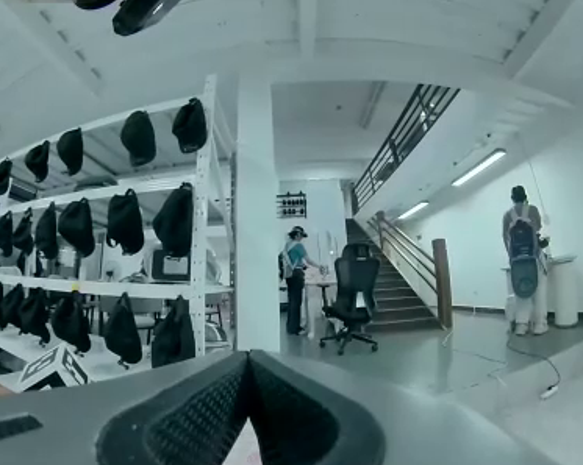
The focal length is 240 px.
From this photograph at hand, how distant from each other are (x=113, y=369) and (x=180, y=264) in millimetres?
606

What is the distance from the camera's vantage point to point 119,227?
720 millimetres

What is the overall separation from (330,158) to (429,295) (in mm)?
4315

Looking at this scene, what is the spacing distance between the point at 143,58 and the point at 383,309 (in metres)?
4.293

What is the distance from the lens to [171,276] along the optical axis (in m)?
0.966

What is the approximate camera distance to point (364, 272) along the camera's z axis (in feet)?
8.066

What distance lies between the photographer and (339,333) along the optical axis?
2.748 metres

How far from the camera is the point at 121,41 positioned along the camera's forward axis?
4.205 feet

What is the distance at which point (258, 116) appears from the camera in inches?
56.84

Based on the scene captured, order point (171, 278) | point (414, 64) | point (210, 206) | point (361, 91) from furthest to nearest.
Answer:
1. point (361, 91)
2. point (414, 64)
3. point (210, 206)
4. point (171, 278)

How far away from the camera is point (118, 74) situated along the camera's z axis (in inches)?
61.50

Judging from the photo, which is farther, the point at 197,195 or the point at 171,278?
the point at 171,278

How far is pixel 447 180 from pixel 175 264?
510.9 centimetres

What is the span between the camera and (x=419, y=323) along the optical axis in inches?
126.89

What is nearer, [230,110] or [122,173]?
[122,173]

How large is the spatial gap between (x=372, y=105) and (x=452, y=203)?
252.3 cm

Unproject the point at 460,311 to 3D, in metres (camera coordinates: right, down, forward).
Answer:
(3.224, 1.450, 3.989)

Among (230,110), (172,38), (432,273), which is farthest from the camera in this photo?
(432,273)

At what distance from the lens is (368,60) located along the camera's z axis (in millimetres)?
1675

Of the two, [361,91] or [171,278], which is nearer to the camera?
[171,278]

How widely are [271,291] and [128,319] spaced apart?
708 mm

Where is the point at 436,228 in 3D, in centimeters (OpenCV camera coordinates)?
(313.3, -8.6, 482.6)

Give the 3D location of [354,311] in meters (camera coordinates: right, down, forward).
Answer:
(0.668, 0.820, 2.419)
